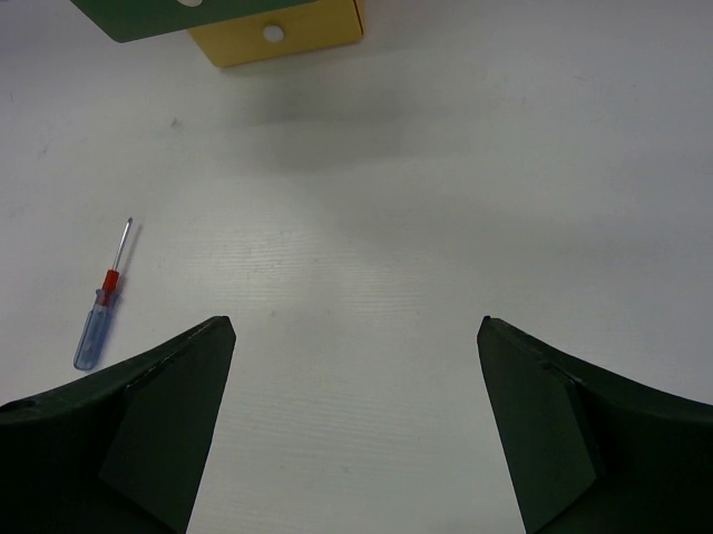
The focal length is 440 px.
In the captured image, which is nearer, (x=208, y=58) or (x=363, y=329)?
(x=363, y=329)

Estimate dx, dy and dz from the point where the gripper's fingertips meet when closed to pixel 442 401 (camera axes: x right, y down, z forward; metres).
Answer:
(0.071, 0.087, 0.197)

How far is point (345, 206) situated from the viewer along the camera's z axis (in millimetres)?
422

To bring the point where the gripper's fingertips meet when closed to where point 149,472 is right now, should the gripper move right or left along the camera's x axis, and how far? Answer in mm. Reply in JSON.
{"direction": "left", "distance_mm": 43}

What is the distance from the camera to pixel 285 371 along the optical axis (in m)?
0.385

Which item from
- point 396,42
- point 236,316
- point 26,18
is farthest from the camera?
point 26,18

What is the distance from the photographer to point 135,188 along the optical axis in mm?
495

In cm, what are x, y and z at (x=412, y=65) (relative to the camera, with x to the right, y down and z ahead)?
(6.3, -20.8, 45.4)

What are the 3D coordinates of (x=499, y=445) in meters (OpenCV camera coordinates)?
(0.110, 0.135, 0.327)

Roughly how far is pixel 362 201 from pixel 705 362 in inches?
11.66

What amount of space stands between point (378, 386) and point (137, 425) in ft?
0.950

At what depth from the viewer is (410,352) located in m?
0.364

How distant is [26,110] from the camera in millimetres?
588

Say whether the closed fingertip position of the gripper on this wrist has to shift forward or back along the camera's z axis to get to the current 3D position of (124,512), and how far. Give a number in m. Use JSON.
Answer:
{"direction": "back", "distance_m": 0.066}

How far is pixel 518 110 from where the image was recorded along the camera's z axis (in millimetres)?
408

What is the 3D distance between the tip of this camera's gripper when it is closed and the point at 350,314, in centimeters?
23.9

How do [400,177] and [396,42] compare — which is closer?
[400,177]

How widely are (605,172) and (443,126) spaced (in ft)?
0.486

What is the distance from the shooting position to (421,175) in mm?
412

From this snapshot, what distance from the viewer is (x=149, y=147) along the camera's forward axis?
509 millimetres

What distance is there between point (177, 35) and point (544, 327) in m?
0.556

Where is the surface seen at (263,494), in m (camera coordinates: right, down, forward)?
(-0.073, 0.188, 0.357)

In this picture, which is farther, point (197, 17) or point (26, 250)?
point (26, 250)

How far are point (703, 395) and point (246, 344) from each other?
0.357 meters

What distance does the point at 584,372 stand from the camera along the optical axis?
0.301 feet

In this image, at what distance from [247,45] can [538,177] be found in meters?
0.341

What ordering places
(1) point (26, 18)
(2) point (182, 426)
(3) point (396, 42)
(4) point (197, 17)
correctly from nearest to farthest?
(2) point (182, 426) < (4) point (197, 17) < (3) point (396, 42) < (1) point (26, 18)
